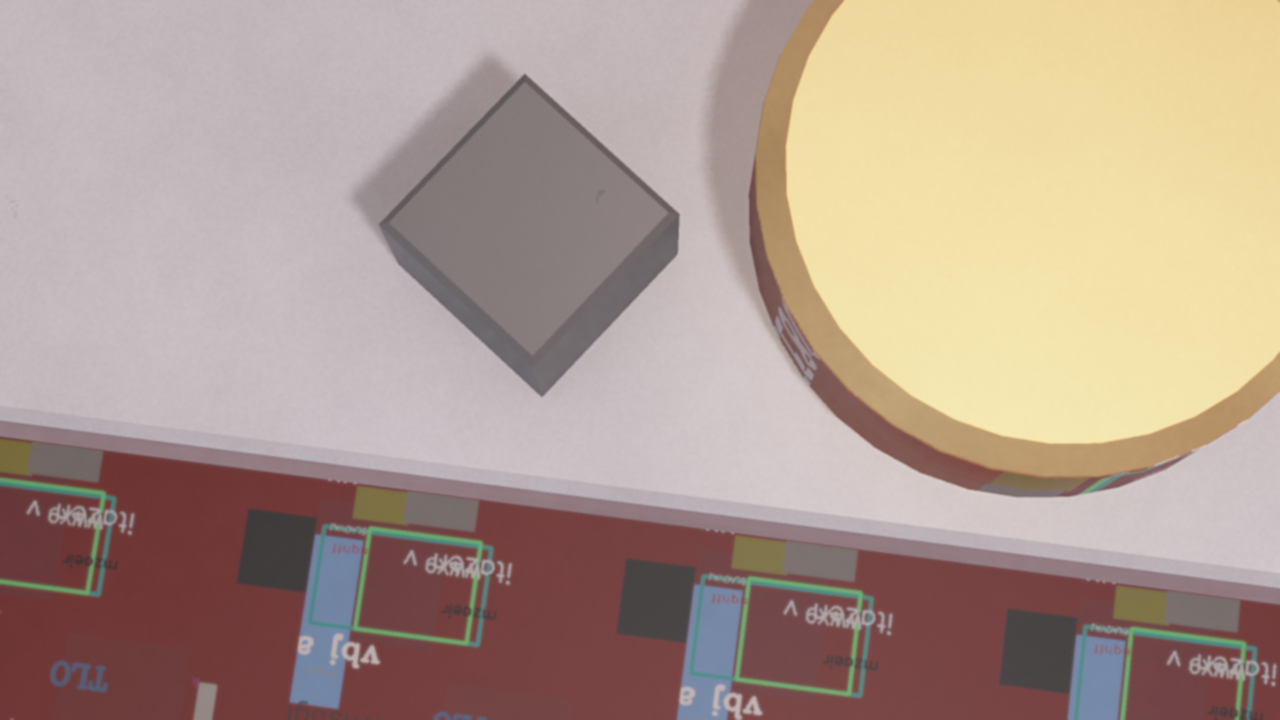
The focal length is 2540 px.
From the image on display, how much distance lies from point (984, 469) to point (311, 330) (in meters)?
0.105

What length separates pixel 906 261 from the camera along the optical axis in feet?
1.142

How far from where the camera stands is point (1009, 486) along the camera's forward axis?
36.3 cm

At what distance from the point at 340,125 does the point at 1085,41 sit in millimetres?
114

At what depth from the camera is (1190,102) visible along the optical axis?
352 millimetres

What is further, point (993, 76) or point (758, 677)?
point (758, 677)

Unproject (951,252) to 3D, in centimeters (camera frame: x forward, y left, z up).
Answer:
(34.8, -4.3, 1.5)

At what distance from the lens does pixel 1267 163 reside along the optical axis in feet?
1.148

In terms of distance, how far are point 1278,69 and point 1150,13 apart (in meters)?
0.019

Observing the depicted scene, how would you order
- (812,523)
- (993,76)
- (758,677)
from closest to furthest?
(993,76), (812,523), (758,677)

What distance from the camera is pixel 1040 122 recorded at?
0.351 m

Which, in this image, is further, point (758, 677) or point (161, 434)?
point (758, 677)

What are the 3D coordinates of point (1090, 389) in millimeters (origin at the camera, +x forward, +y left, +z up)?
(345, -61, -4)

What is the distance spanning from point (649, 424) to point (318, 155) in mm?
65

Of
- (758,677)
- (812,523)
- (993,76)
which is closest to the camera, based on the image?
(993,76)

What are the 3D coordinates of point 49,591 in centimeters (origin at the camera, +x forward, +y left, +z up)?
(103.3, 24.0, -9.4)

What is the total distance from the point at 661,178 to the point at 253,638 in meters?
0.676

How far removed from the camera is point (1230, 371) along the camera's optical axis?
1.133 ft

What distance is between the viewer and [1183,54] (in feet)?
1.157

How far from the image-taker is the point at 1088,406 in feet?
1.131

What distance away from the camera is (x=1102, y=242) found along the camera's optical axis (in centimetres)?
34.8

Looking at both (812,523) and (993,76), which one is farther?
(812,523)
